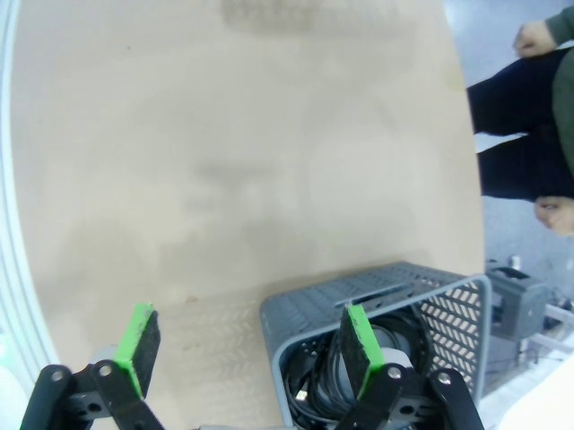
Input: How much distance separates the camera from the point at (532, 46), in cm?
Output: ~47.1 cm
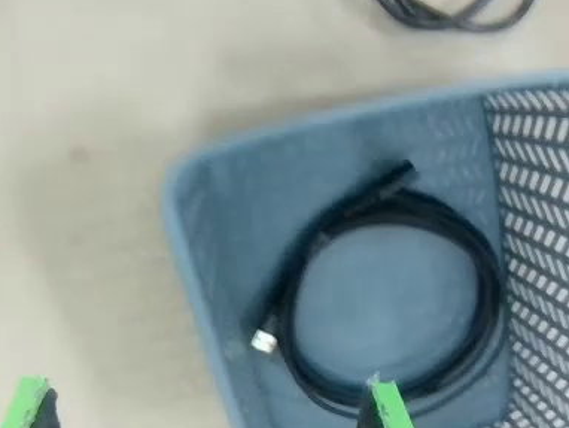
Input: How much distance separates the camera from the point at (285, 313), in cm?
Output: ~35.9 cm
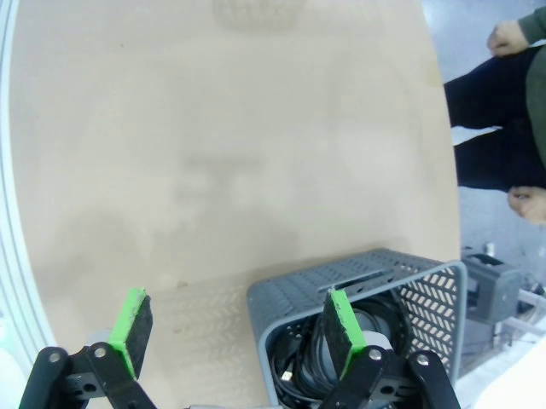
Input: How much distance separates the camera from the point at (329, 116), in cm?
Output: ~35.5 cm
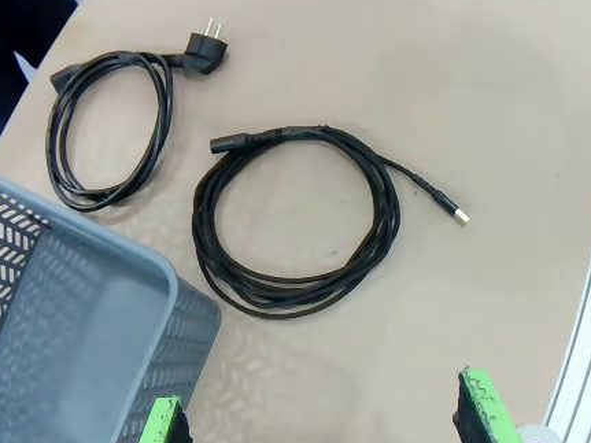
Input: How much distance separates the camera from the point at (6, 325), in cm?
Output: ~41.7 cm
